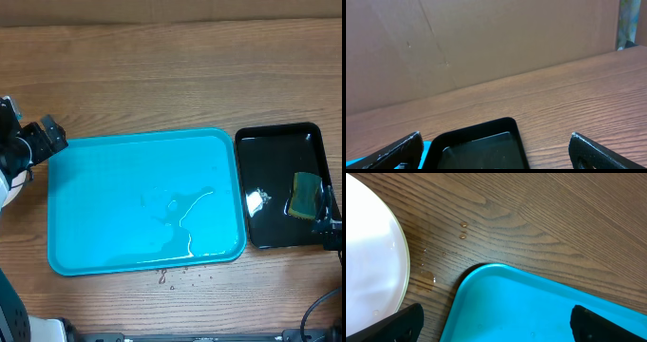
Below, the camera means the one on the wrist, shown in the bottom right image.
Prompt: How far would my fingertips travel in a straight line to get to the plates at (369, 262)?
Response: ~14.2 cm

